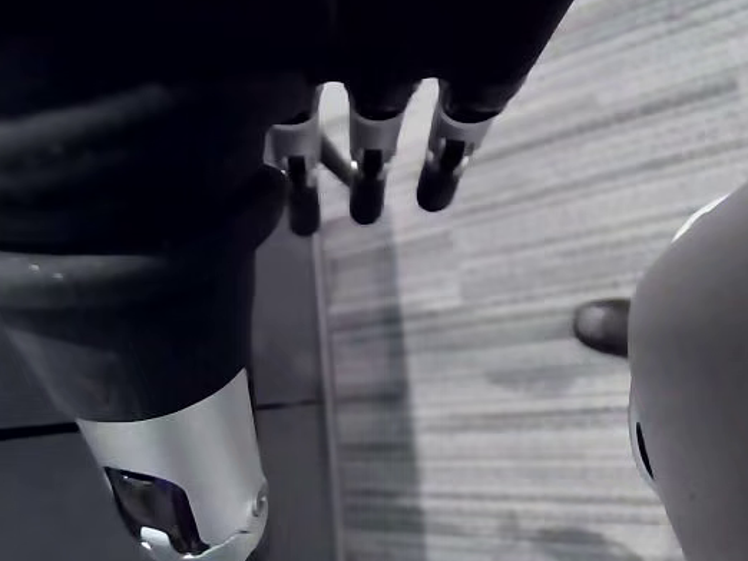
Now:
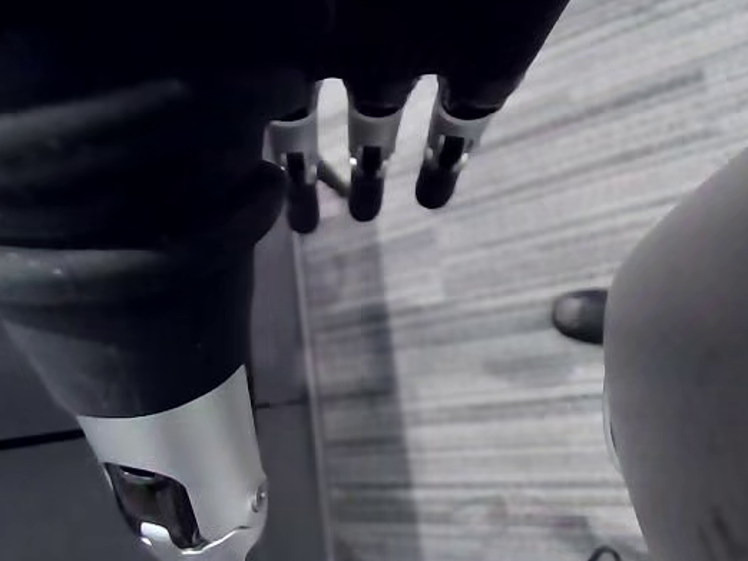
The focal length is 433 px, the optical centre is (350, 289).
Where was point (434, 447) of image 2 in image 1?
[445, 455]
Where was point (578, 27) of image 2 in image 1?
[607, 32]
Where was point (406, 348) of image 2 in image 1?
[419, 353]
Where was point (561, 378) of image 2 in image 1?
[581, 389]
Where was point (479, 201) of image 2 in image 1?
[500, 204]
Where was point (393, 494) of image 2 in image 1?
[400, 502]
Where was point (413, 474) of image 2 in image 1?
[422, 482]
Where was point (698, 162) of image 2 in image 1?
[730, 172]
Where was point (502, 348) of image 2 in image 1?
[519, 356]
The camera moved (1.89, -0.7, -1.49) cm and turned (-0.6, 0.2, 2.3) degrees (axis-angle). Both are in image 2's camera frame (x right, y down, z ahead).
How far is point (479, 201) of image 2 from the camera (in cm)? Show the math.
In image 1: (500, 204)
Lens distortion: small
With the camera's turn undone = (500, 204) rotated by (0.6, -0.2, -2.3) degrees = (495, 193)
Shift in x = 495 - 479 = 16 px
Pixels from centre = 495 - 350 = 145 px
Depth = (focal length × move right - pixels from centre × move ahead) / shift = (433 × 1.89 - 145 × (-1.49)) / 16 = (818.37 - (-216.05)) / 16 = 1034.42 / 16 = 64.7 cm
